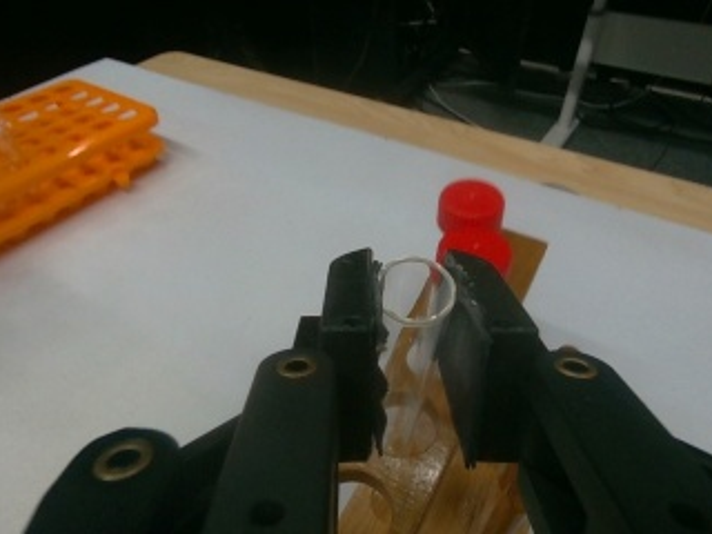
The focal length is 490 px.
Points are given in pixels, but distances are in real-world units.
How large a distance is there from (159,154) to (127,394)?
0.743ft

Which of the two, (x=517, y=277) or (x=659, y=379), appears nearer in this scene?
(x=517, y=277)

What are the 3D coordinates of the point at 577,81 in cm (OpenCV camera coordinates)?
(70.3, -59.0, 152.1)

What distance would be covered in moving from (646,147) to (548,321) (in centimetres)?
160.1

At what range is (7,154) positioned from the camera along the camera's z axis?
32.6 centimetres

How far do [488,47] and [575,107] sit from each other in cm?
42.7

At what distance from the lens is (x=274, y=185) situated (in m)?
0.389

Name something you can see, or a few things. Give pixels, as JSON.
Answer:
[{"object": "open glass tube", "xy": [414, 334]}]

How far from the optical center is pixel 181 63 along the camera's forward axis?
2.057ft

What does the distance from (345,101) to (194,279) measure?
1.017 ft

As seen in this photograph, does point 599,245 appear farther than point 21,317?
Yes

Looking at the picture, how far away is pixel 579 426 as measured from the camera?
5.9cm

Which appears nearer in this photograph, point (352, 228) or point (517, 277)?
point (517, 277)

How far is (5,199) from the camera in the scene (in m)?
0.321

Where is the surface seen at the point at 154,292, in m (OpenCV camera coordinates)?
(-0.128, 0.016, 0.307)

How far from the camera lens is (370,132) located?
488 millimetres

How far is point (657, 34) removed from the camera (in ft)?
4.483

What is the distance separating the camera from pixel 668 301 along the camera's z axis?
28.9 centimetres
